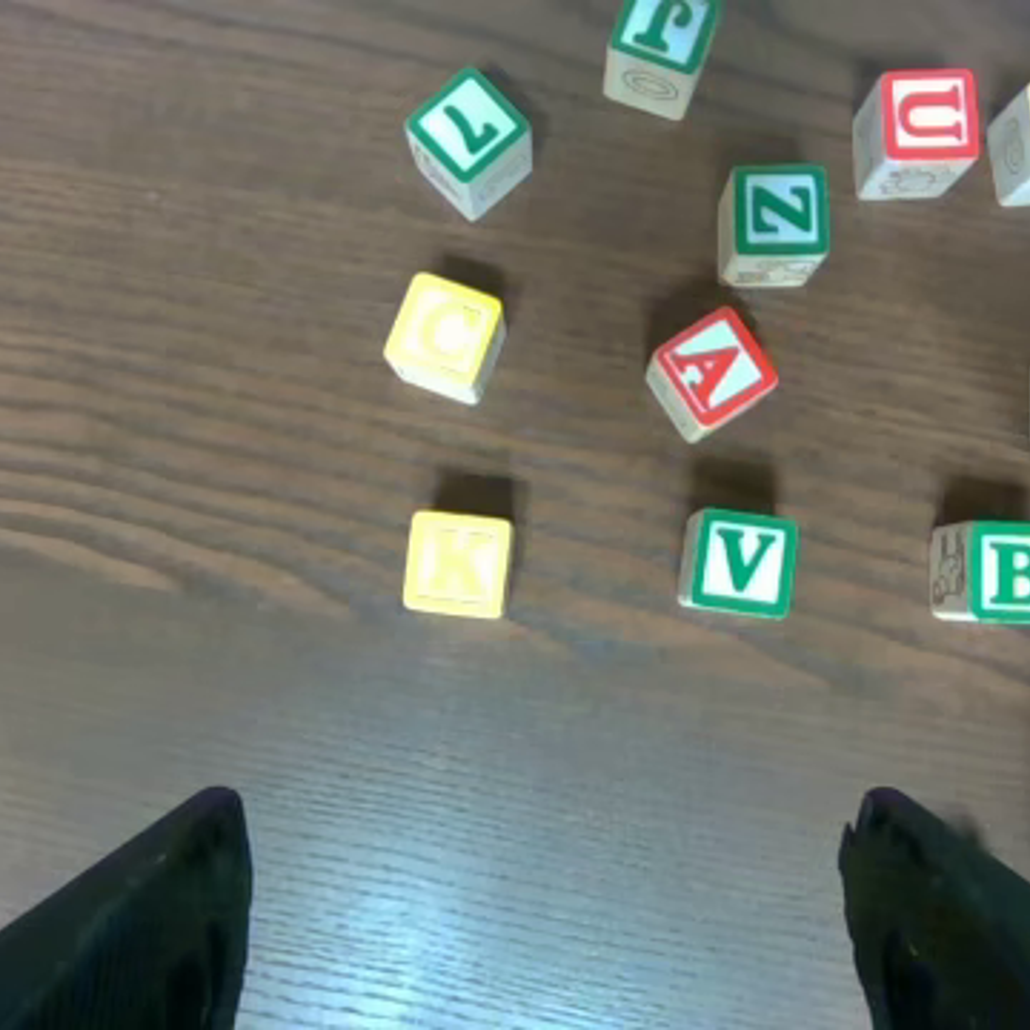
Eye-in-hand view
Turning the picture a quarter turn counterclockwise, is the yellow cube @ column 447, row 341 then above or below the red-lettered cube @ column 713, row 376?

Below

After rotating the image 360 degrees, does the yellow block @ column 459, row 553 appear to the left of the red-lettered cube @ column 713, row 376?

Yes

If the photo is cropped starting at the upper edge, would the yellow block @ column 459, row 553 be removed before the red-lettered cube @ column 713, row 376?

No

